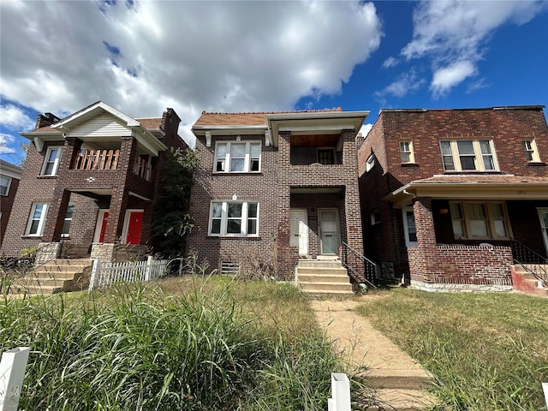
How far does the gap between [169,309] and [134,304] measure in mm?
466

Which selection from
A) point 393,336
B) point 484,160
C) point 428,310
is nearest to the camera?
point 393,336

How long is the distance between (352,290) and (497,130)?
10967 millimetres

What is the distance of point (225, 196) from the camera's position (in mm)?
11555

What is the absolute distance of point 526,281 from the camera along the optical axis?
756cm

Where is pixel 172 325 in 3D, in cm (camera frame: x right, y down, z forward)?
(-103, 122, 234)

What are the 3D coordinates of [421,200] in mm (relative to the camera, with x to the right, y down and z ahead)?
(5605, -179, 8758)

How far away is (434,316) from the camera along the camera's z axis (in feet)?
15.8

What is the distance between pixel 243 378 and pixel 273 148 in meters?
10.8

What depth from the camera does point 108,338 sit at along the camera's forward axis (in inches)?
92.5

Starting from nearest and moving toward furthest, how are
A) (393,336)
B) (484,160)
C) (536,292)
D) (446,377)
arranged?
(446,377) < (393,336) < (536,292) < (484,160)

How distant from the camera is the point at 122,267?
7.63 meters

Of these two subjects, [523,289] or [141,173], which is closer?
[523,289]

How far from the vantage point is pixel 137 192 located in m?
10.9

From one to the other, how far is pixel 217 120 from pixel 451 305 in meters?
13.1

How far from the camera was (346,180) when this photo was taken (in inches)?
376

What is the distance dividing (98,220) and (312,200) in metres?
11.1

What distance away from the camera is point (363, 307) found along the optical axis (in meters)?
5.77

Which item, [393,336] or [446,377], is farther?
[393,336]

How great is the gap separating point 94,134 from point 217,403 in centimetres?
1287

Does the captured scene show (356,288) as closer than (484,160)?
Yes

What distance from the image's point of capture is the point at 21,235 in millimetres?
12000

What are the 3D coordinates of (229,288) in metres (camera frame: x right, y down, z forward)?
(-0.59, 1.09, 3.02)
